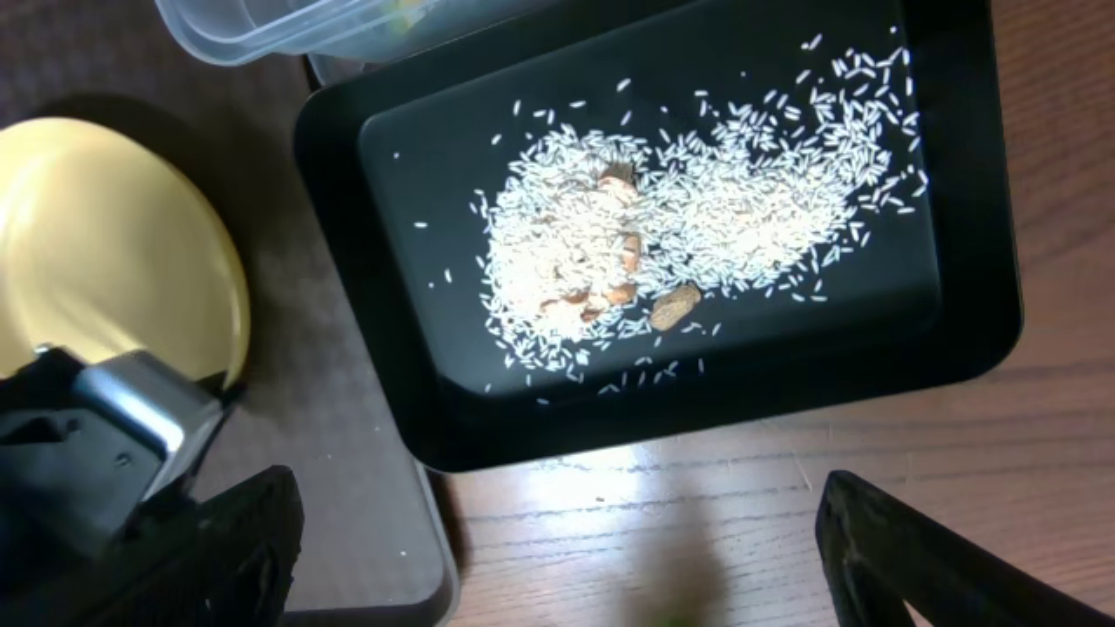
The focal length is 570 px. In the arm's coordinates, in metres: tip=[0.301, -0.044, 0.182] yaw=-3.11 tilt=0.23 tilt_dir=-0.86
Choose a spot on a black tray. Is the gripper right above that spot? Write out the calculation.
Black tray: at (915, 328)
Going straight down, the gripper lands at: (611, 291)
Gap right in the picture ≈ 0.141 m
Gap up in the picture ≈ -0.013 m
Picture right, in the arm's axes = (cos(yaw), sin(yaw)) = (cos(-3.11), sin(-3.11)) = (-1.000, -0.032)
Picture up, in the arm's axes = (-sin(yaw), cos(yaw)) = (0.032, -1.000)
Move = gap right · picture right + gap up · picture up = 0.141 · (-1.000, -0.032) + (-0.013) · (0.032, -1.000) = (-0.141, 0.008) m
Goal = tip + move = (0.301, -0.044) + (-0.141, 0.008) = (0.160, -0.036) m
Length of the move = √((-0.141)² + 0.008²) = 0.141 m
Lined up (within 0.02 m)? 0.141 ≥ 0.02, so no
